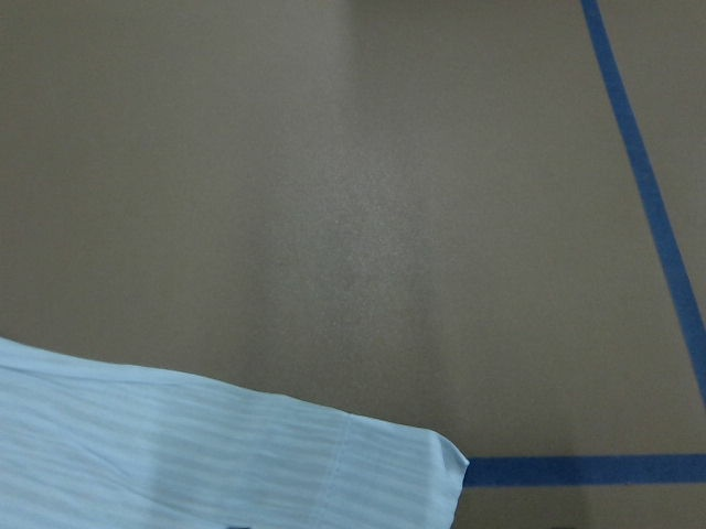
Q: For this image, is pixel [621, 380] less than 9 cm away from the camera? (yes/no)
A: no
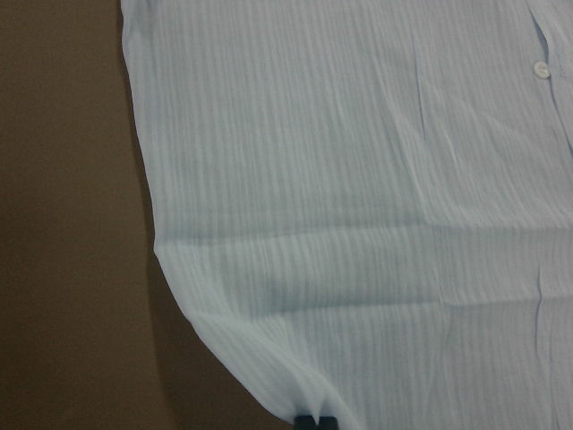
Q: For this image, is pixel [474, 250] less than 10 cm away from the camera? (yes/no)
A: no
